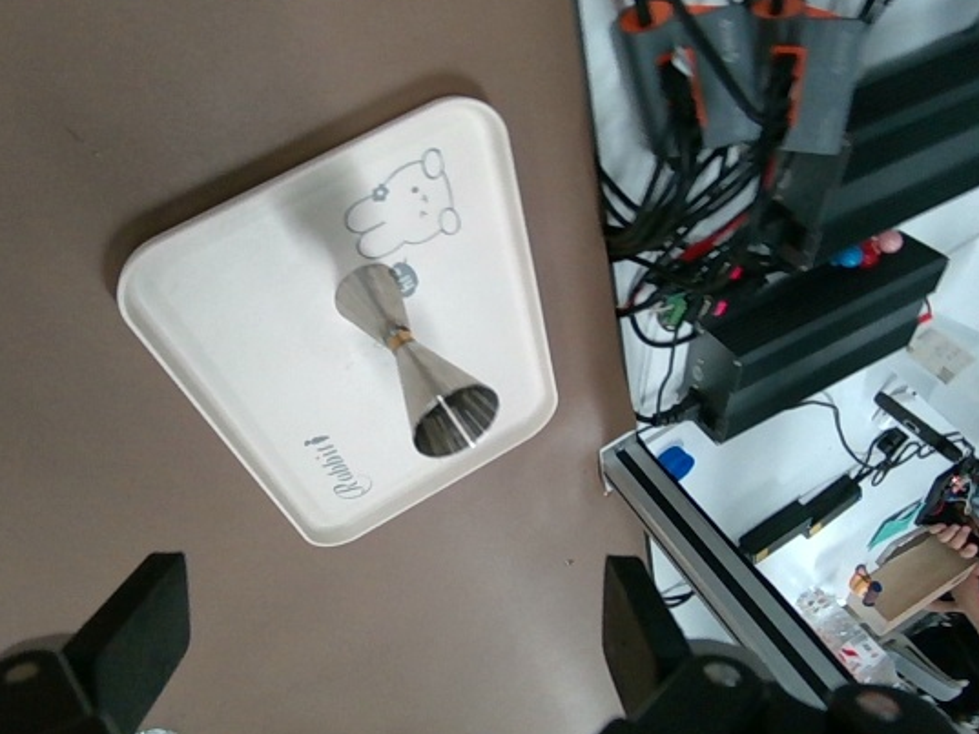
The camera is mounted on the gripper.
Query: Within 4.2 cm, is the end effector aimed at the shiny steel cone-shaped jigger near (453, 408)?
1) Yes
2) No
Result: 1
